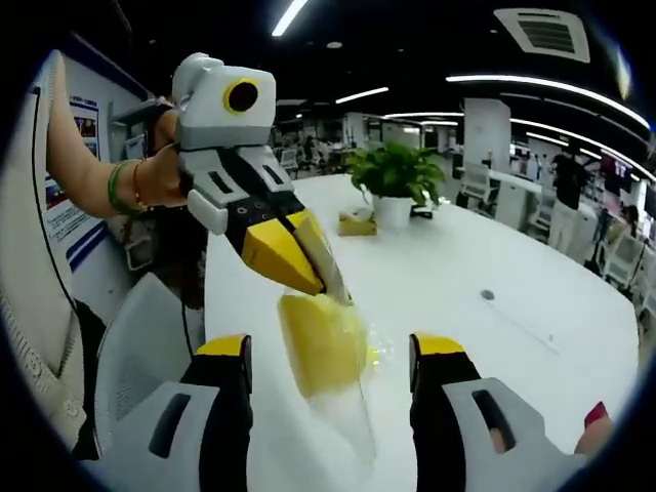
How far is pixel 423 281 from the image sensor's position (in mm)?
493

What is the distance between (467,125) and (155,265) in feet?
20.12

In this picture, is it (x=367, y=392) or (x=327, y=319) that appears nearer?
(x=327, y=319)

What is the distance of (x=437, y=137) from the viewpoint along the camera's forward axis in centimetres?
449.5

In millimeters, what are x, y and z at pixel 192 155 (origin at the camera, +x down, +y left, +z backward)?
(-62, 97, -122)

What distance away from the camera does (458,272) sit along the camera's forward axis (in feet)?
1.68

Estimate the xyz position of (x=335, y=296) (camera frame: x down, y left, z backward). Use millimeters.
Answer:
(28, -3, -109)

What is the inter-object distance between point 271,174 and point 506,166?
5.43m

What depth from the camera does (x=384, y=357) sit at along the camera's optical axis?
31.8cm

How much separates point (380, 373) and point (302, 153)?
5.63 metres

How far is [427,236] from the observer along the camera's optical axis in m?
0.71

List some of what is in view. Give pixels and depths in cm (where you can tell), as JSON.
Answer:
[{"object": "yellow box", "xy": [360, 219], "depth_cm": 71.8}, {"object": "grey mesh chair", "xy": [139, 349]}, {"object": "yellow silicone block", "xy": [321, 340], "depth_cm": 11.5}, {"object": "potted plant", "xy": [395, 178], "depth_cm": 63.7}, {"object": "clear plastic bag", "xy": [344, 411]}]

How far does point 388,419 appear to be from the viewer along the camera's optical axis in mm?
215

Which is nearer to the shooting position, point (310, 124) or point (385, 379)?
point (385, 379)

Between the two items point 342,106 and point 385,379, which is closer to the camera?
point 385,379

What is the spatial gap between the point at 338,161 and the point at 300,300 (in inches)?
217.36

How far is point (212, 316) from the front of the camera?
411 mm

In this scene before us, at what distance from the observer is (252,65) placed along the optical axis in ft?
9.27
